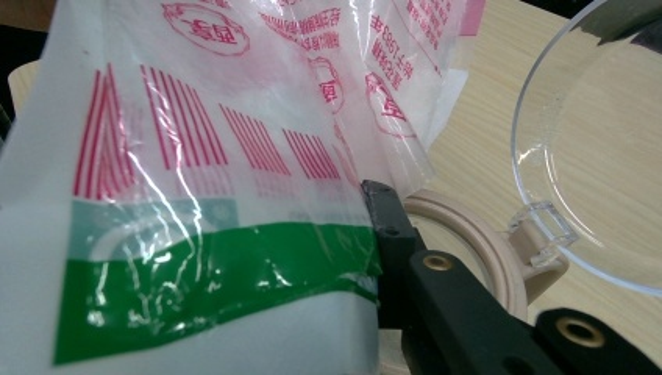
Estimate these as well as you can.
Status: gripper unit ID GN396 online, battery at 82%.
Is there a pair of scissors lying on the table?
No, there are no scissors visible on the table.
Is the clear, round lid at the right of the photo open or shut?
Open
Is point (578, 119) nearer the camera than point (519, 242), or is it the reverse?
Point (519, 242).
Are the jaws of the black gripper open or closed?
Closed on the plastic packaging
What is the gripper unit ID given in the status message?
GN396
